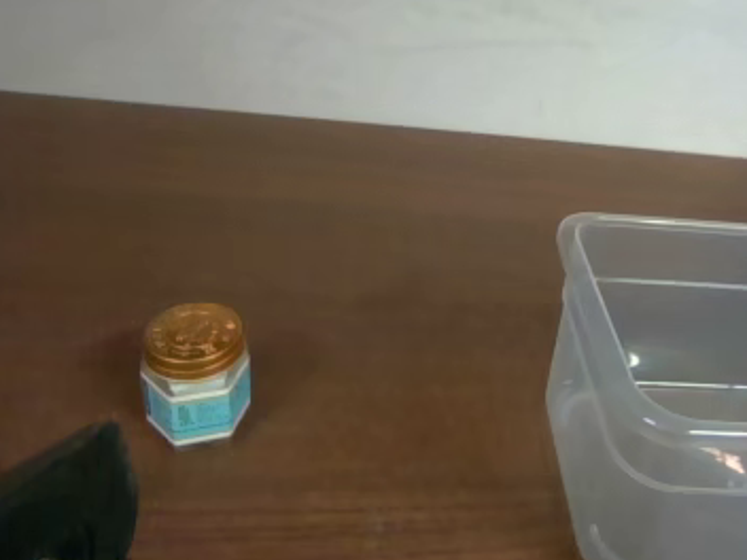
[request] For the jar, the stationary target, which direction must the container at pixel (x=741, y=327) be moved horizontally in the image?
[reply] left
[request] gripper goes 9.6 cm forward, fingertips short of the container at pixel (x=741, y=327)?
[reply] yes
